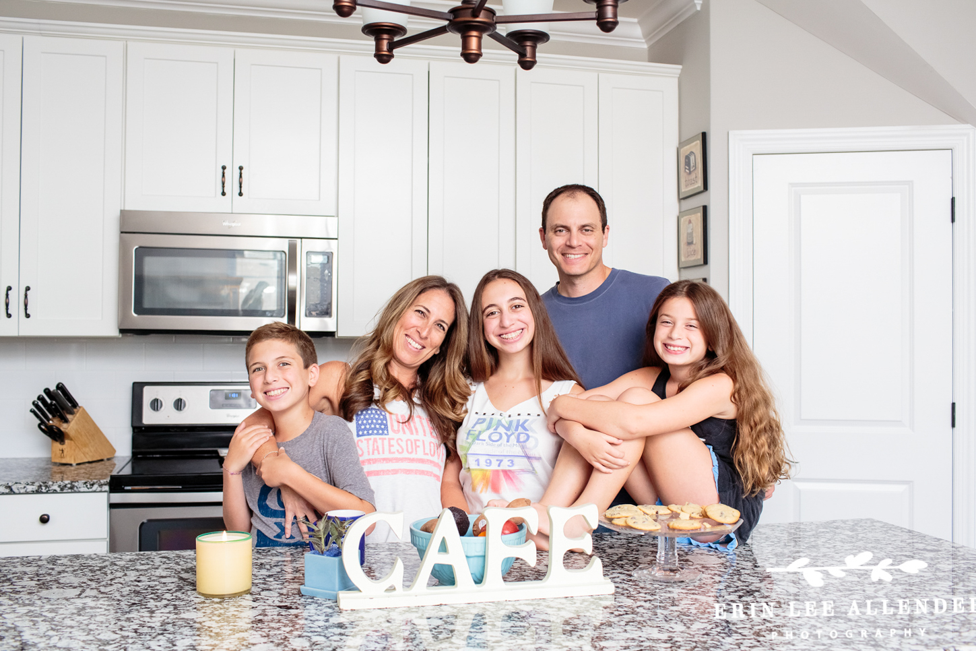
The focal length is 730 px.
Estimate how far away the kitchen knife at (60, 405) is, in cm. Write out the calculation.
Edge pixels: (47, 387), (69, 421)
True span parallel to the image plane ≈ 15.2 cm
Span in the image = sqrt((69 - 47)^2 + (421 - 387)^2) = 40 px
Distance = focal length * true span / span in the image = 730 * 15.2 / 40 = 277.4 cm
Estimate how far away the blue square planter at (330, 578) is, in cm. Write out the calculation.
Edge pixels: (300, 588), (355, 588)
True span parallel to the image plane ≈ 7.7 cm
Span in the image = 355 - 300 = 55 px
Distance = focal length * true span / span in the image = 730 * 7.7 / 55 = 102.2 cm
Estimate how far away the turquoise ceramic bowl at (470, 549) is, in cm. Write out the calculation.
Edge pixels: (410, 533), (525, 539)
True span parallel to the image plane ≈ 16.8 cm
Span in the image = sqrt((525 - 410)^2 + (539 - 533)^2) = 115 px
Distance = focal length * true span / span in the image = 730 * 16.8 / 115 = 106.6 cm
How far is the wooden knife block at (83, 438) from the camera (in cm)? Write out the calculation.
Edge pixels: (51, 448), (115, 449)
True span parallel to the image plane ≈ 24.5 cm
Span in the image = sqrt((115 - 51)^2 + (449 - 448)^2) = 64 px
Distance = focal length * true span / span in the image = 730 * 24.5 / 64 = 279.5 cm
